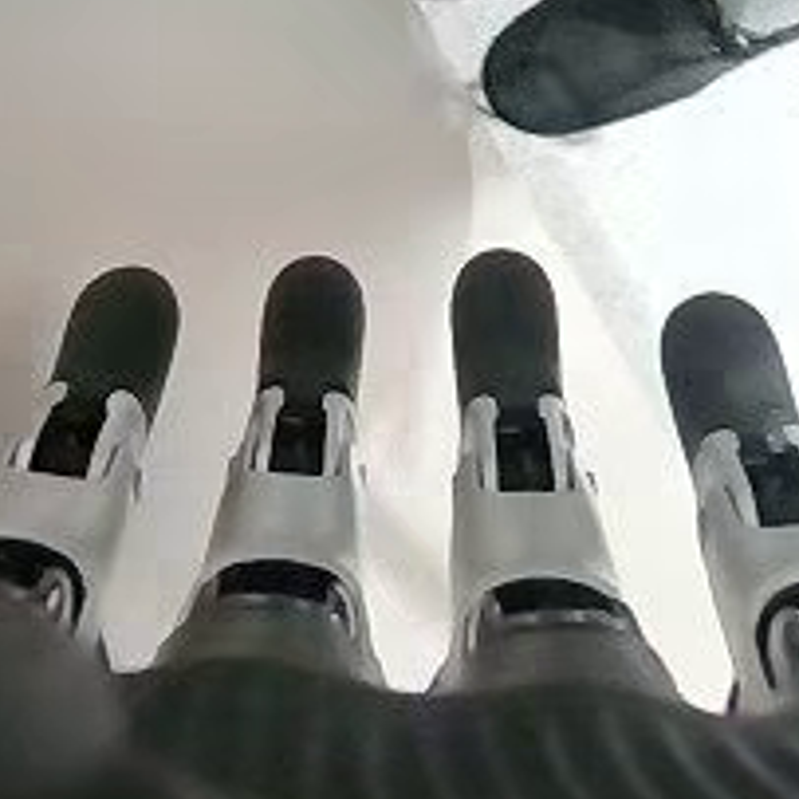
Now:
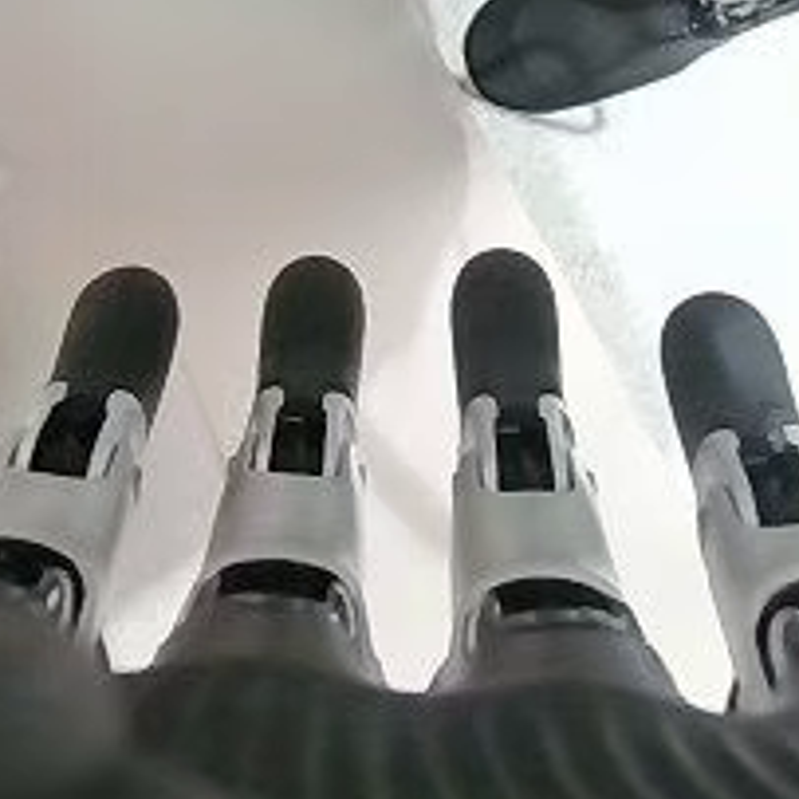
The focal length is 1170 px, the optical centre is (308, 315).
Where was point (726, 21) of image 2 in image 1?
[747, 43]
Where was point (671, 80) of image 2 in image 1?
[690, 100]
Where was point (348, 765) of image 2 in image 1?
on the gripper
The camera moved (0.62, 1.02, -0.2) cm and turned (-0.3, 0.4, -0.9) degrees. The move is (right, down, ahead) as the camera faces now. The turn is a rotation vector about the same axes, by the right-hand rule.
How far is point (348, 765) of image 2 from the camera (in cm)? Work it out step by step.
Match in image 1: it moves with the camera, so can't triangulate
Depth by eye ≈ 6.7 cm
